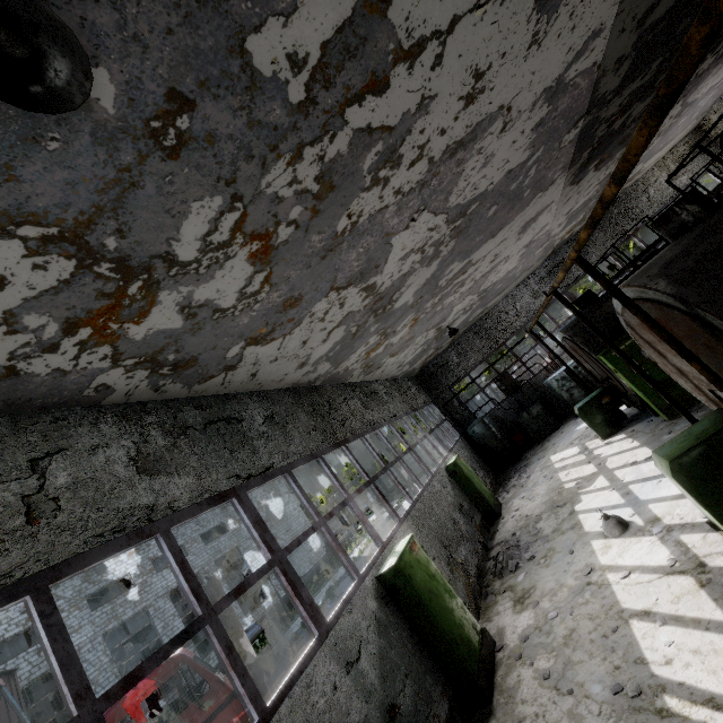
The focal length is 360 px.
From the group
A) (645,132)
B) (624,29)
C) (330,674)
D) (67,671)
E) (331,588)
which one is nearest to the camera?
(645,132)

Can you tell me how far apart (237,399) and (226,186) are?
15.3 ft

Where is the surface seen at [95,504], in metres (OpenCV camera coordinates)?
(-2.98, 1.60, 4.05)

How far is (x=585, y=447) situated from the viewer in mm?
12984

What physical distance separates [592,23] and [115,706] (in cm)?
1503

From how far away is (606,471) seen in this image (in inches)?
399

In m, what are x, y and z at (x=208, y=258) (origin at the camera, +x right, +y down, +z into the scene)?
(-1.76, -1.19, 4.15)

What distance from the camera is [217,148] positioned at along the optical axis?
3225 millimetres

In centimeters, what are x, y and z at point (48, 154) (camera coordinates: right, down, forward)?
(-216, -143, 250)

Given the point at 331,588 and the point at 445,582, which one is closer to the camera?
the point at 445,582

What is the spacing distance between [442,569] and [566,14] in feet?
33.3

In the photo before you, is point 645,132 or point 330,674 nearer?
point 645,132

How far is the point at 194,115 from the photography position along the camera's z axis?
2.90 metres

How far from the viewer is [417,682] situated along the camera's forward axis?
562cm

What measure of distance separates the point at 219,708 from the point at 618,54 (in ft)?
50.8

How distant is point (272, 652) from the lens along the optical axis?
20.9m

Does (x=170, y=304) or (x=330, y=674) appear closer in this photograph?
(x=170, y=304)

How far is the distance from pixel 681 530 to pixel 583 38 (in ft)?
26.5

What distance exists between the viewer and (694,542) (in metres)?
5.71

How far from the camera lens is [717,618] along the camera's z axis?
14.5 feet

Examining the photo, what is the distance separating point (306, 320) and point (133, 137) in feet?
14.3

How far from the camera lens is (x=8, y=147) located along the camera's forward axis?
7.68 ft

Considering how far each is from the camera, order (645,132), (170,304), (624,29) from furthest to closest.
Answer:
(624,29) > (170,304) > (645,132)
